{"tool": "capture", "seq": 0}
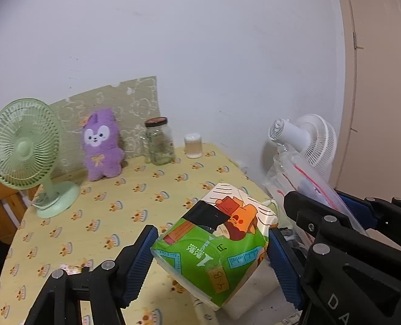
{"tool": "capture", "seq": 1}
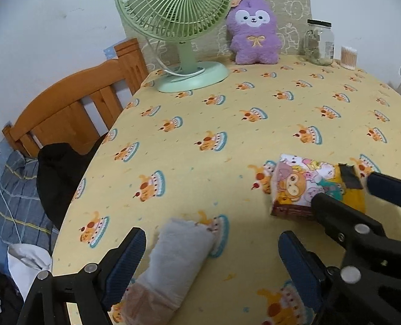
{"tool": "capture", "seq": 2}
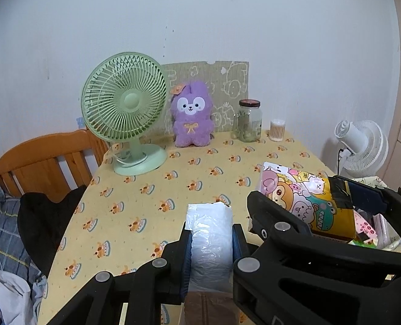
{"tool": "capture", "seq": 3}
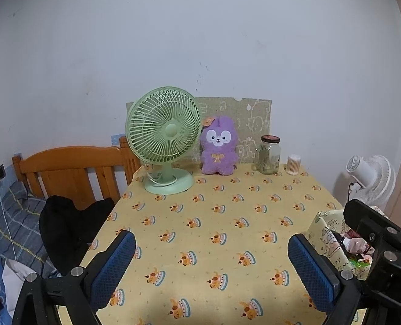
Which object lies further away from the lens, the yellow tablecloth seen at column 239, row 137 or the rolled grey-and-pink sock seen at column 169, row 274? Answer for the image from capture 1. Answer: the yellow tablecloth
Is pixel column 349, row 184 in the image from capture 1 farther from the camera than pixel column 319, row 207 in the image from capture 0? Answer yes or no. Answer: yes
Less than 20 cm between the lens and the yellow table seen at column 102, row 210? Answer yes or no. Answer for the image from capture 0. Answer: no
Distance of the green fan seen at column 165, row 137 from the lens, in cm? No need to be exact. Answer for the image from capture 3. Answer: 48 cm
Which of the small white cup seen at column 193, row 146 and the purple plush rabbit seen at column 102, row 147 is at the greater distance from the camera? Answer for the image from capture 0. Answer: the small white cup
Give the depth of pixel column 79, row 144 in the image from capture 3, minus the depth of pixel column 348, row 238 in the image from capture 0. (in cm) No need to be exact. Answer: 72 cm
